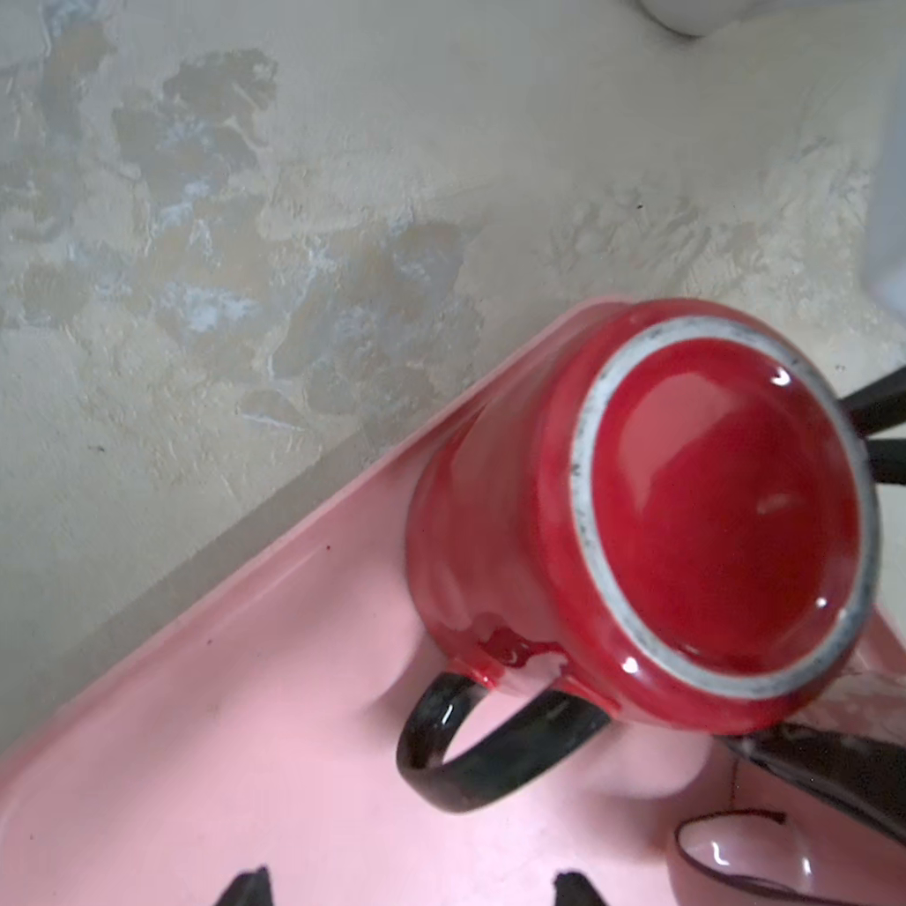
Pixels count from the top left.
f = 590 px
Q: Of left or right, which half of the picture contains the red mug at <642, 530>?
A: right
Q: Using screen coordinates where y increases downward, is the dy needed to move a cursor from the handle at <554, 724> to the red mug at <642, 530> positive or negative?
A: negative
Q: Which has less clearance from the photo's bottom edge, the red mug at <642, 530> or the handle at <554, 724>?
A: the handle
